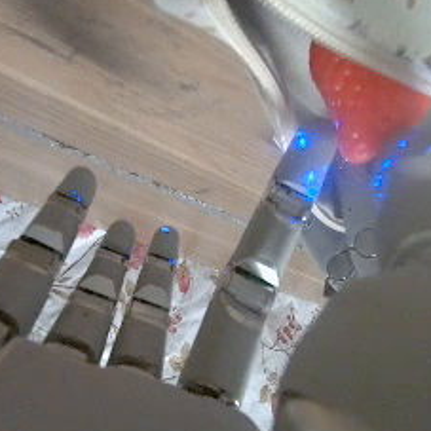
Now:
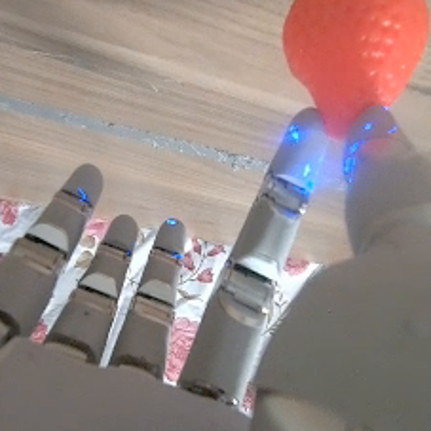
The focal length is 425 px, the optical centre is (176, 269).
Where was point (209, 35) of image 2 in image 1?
out of view
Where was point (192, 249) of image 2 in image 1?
out of view
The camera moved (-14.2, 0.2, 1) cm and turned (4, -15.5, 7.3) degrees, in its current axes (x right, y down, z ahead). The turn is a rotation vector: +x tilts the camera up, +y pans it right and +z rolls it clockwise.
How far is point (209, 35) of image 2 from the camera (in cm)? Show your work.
Match in image 1: out of view, so can't triangulate
Estimated depth: about 19.0 cm
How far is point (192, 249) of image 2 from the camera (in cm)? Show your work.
Match in image 1: out of view, so can't triangulate
Estimated depth: about 56.8 cm
